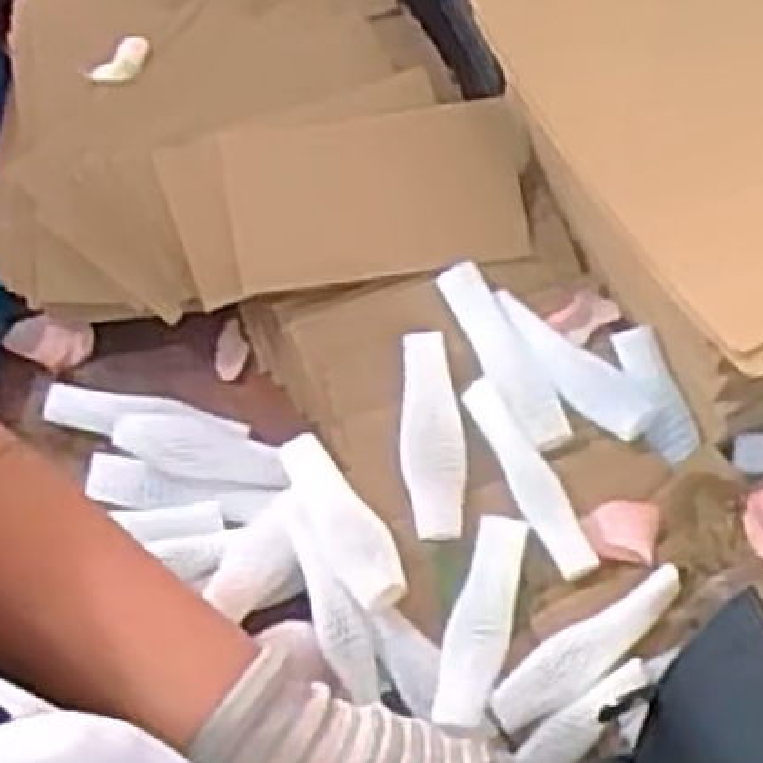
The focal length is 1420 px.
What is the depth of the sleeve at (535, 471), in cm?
62.6
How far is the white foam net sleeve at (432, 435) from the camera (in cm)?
63.3
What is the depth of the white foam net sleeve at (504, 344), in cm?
65.0
